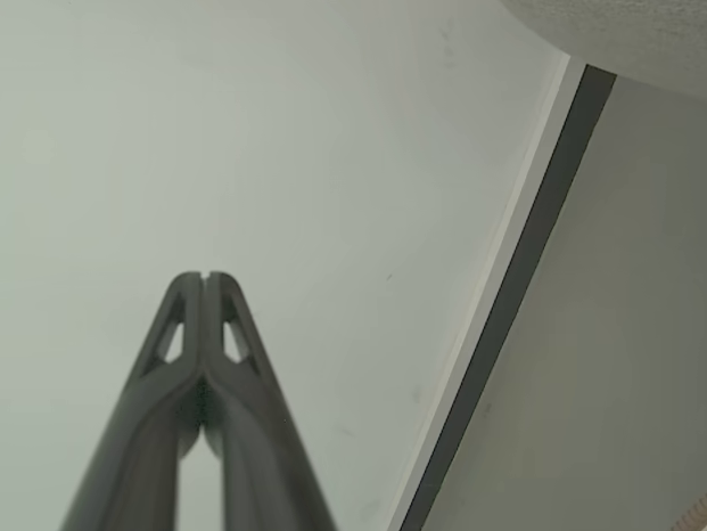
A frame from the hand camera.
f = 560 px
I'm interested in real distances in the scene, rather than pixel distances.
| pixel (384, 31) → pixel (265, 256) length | 29.4 cm |
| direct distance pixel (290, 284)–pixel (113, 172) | 27.0 cm |
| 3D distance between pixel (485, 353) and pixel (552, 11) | 60.7 cm |
